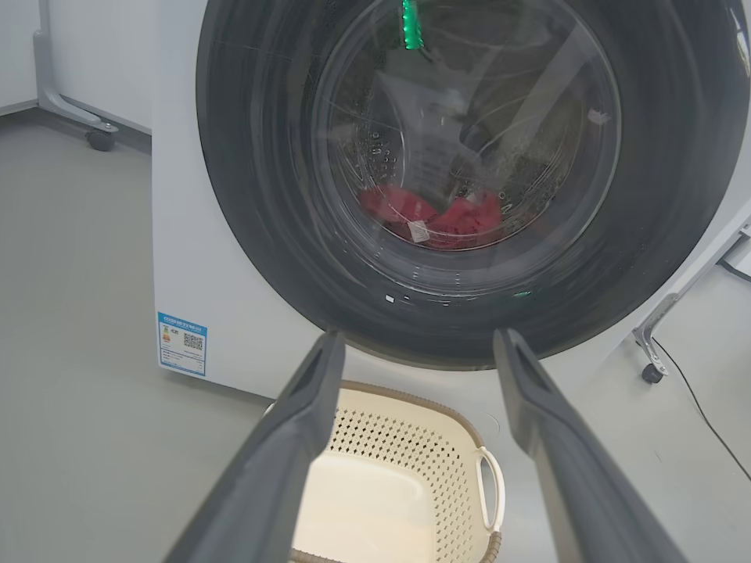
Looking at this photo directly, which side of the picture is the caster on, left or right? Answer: Left
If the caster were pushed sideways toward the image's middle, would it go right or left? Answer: Right
